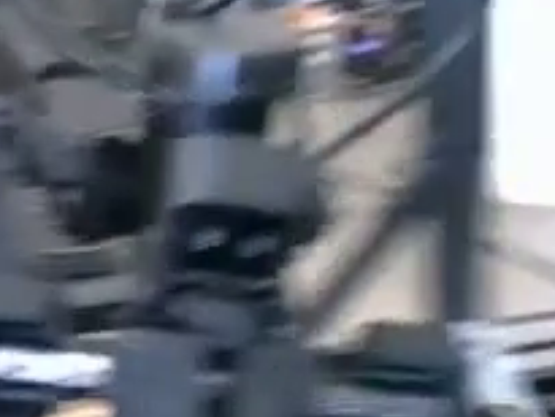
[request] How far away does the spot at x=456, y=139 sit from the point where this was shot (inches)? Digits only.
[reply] 28.6
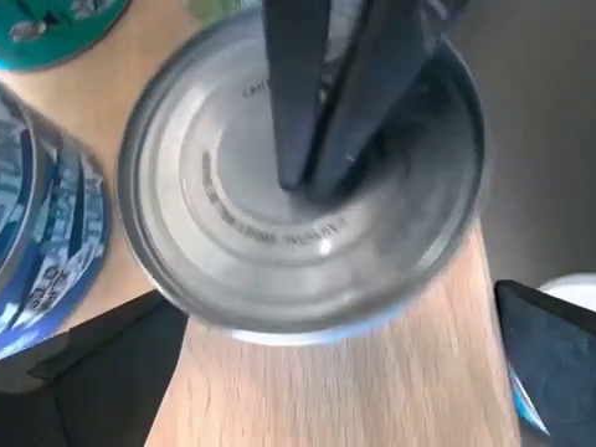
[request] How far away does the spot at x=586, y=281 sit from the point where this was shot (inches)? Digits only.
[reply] 8.5
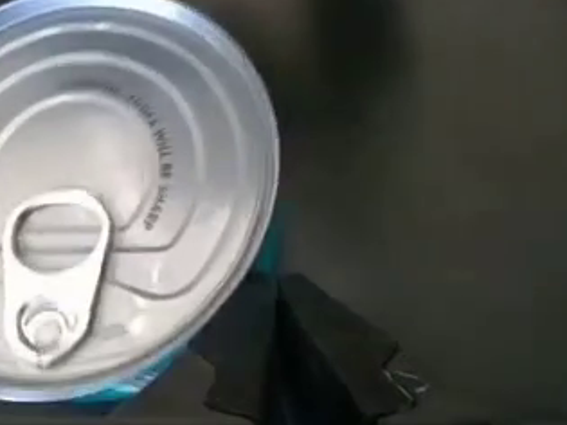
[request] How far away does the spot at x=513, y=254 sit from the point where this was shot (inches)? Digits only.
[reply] 5.3
